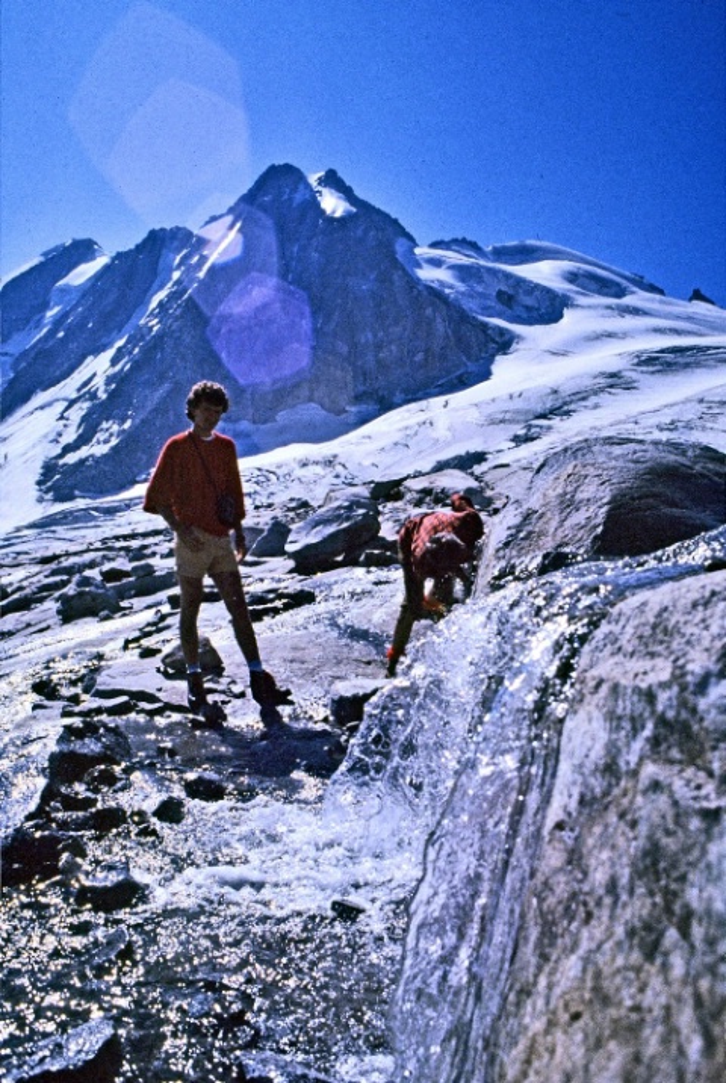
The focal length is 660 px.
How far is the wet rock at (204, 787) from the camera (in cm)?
331.2
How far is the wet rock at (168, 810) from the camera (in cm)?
305.5
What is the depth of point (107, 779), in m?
3.30
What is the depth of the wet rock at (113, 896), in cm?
239.8
